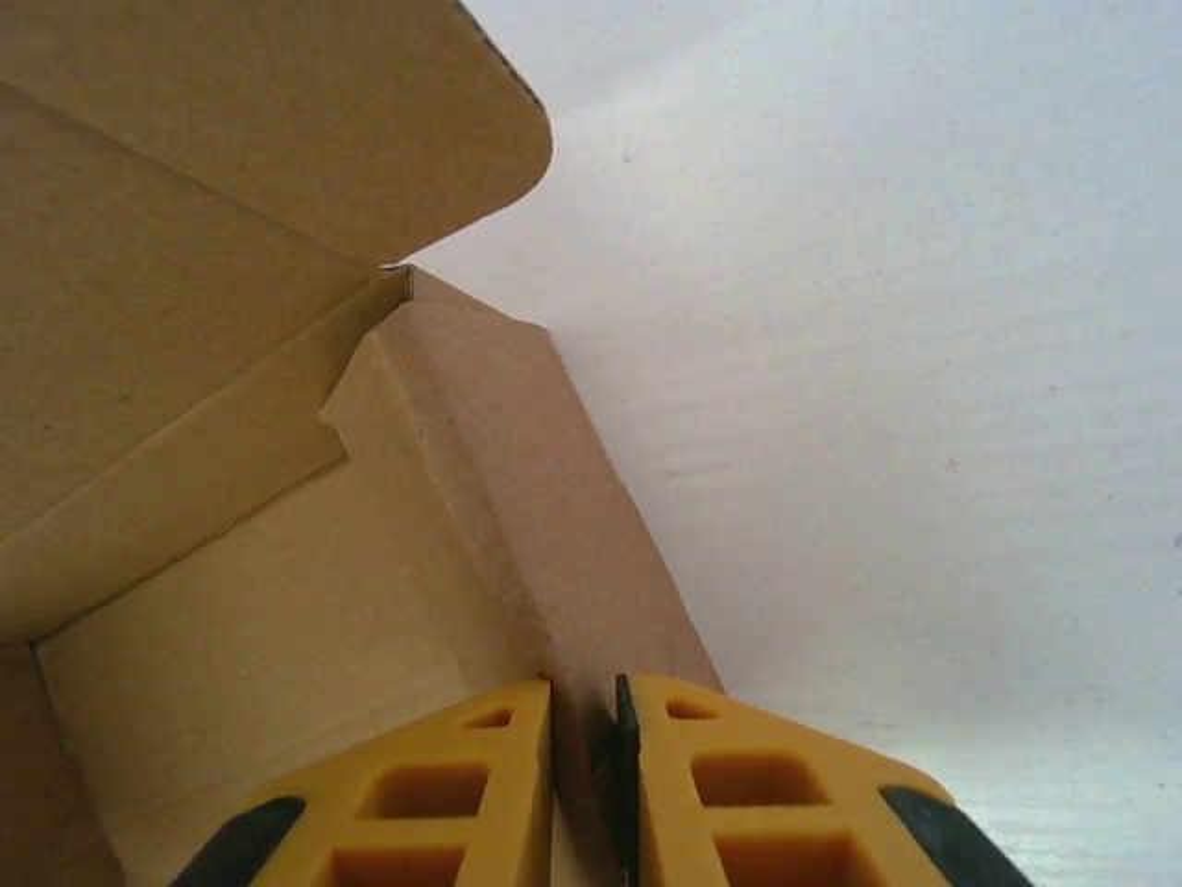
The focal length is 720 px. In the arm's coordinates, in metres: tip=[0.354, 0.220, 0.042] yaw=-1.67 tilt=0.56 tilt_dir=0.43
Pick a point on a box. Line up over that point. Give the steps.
Box: at (318, 503)
Going straight down, the gripper lands at: (602, 716)
Error right in the picture ≈ -0.066 m
Error up in the picture ≈ 0.025 m
Picture right, in the arm's axes = (cos(yaw), sin(yaw)) = (cos(-1.67), sin(-1.67)) = (-0.099, -0.995)
Picture up, in the arm's axes = (-sin(yaw), cos(yaw)) = (0.995, -0.099)
Move = error right × picture right + error up × picture up = -0.066 × (-0.099, -0.995) + 0.025 × (0.995, -0.099) = (0.031, 0.063) m
New position = tip + move = (0.354, 0.220) + (0.031, 0.063) = (0.385, 0.283) m
Distance to move = √(0.031² + 0.063²) = 0.070 m
Lined up to begin with (within 0.02 m)? 0.070 ≥ 0.02, so no
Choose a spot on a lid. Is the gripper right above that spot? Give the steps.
Lid: at (218, 165)
Going straight down, the gripper lands at: (602, 716)
Error right in the picture ≈ -0.021 m
Error up in the picture ≈ 0.059 m
Picture right, in the arm's axes = (cos(yaw), sin(yaw)) = (cos(-1.67), sin(-1.67)) = (-0.099, -0.995)
Picture up, in the arm's axes = (-sin(yaw), cos(yaw)) = (0.995, -0.099)
Move = error right × picture right + error up × picture up = -0.021 × (-0.099, -0.995) + 0.059 × (0.995, -0.099) = (0.061, 0.015) m
New position = tip + move = (0.354, 0.220) + (0.061, 0.015) = (0.415, 0.235) m
Distance to move = √(0.061² + 0.015²) = 0.063 m
Lined up (within 0.02 m)? 0.063 ≥ 0.02, so no
